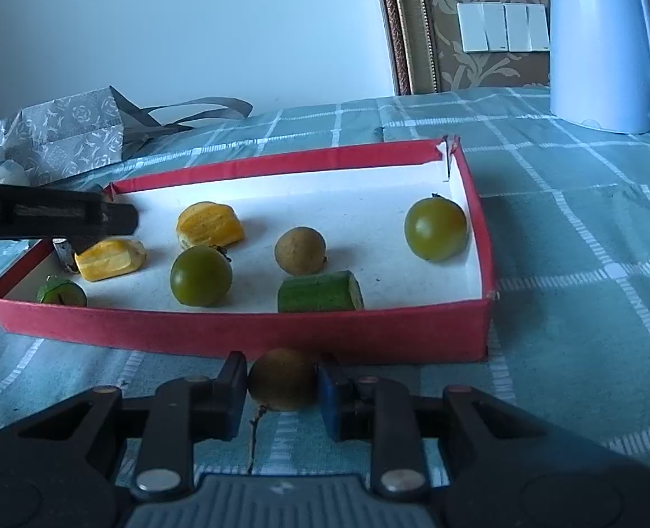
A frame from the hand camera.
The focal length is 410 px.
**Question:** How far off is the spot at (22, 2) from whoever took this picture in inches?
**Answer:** 24.3 inches

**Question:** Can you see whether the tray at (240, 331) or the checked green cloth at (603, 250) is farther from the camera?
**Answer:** the checked green cloth

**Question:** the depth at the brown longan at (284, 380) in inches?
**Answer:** 5.0 inches

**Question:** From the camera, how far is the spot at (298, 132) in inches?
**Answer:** 20.0 inches

